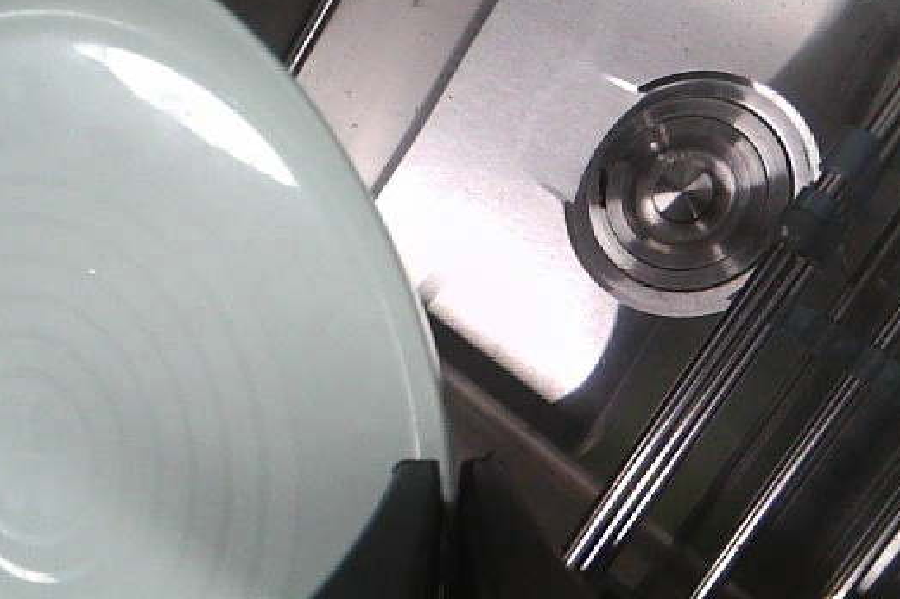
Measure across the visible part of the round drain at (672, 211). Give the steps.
Actual span ≈ 13.2 cm
Endpoints: (616, 296), (757, 85)
Span in pixels = sqrt((757 - 616)^2 + (296 - 85)^2) = 254 px
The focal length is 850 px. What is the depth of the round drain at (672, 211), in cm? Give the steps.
Distance from the camera = focal length * actual span / span in pixels = 850 * 13.2 / 254 = 44.2 cm
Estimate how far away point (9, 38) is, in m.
0.15
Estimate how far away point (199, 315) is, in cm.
14.3
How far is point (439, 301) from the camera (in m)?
0.51
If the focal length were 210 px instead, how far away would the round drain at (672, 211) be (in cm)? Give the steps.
Distance from the camera = focal length * actual span / span in pixels = 210 * 13.2 / 254 = 10.9 cm
